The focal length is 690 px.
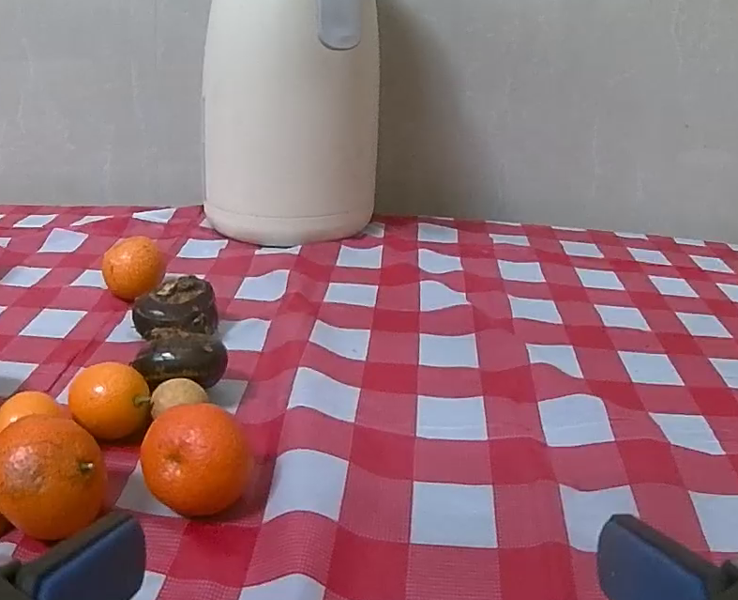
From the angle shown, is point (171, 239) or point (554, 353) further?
point (171, 239)

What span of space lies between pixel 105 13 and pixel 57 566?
58.1 cm

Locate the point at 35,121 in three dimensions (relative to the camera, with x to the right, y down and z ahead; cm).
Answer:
(-31.5, -17.4, 59.5)

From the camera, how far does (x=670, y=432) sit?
289 millimetres

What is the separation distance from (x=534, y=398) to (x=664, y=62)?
394mm

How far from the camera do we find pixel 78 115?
0.593 metres

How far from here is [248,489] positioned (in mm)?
244

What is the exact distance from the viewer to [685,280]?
0.473 meters

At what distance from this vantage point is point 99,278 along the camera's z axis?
1.389 ft

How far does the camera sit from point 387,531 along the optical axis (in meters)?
0.230

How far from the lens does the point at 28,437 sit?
0.667 ft

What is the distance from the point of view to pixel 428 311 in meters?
0.397

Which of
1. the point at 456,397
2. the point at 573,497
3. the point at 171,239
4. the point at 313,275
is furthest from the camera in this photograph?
the point at 171,239

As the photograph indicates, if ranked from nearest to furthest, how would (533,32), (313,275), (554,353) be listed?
(554,353) < (313,275) < (533,32)

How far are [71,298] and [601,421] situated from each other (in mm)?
307

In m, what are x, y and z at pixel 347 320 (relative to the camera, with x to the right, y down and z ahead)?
(-0.012, 0.011, 0.383)

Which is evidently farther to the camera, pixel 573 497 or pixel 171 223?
pixel 171 223

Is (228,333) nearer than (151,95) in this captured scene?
Yes

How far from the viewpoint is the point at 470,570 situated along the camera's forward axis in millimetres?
213

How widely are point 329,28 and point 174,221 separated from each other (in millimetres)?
209

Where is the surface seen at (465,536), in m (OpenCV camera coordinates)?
(0.033, 0.081, 0.229)

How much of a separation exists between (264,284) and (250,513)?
205mm

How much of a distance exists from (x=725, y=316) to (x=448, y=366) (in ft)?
0.690
